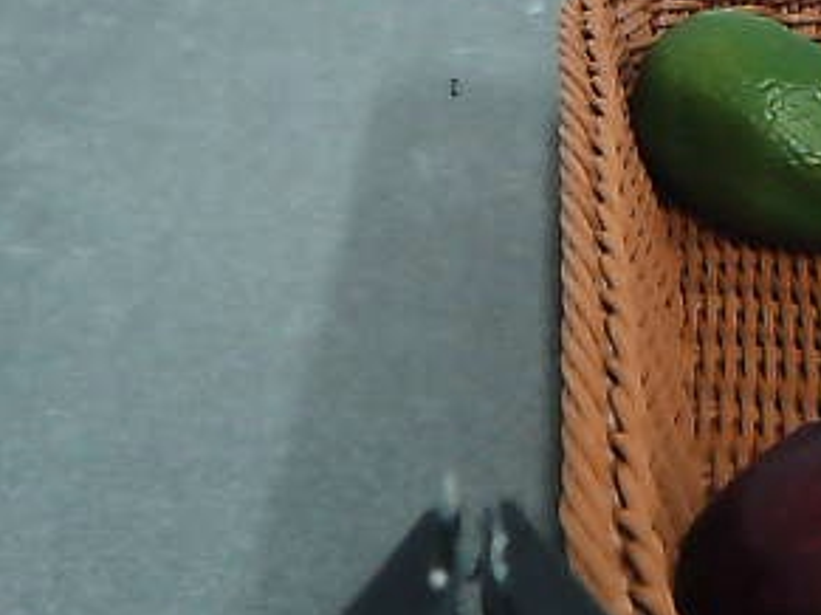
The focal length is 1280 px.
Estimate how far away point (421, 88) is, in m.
0.468
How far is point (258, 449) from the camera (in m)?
0.304
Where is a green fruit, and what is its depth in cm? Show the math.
Pixel: (765, 136)
Edges: (727, 227), (819, 42)
Span in pixels = √((819 - 727)² + (227 - 42)²) = 207 px
True span ≈ 5.8 cm
Distance = focal length × true span / span in pixels = 1280 × 5.8 / 207 = 35.9 cm
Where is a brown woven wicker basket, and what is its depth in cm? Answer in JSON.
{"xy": [709, 342], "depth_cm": 33.2}
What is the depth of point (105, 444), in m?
0.302
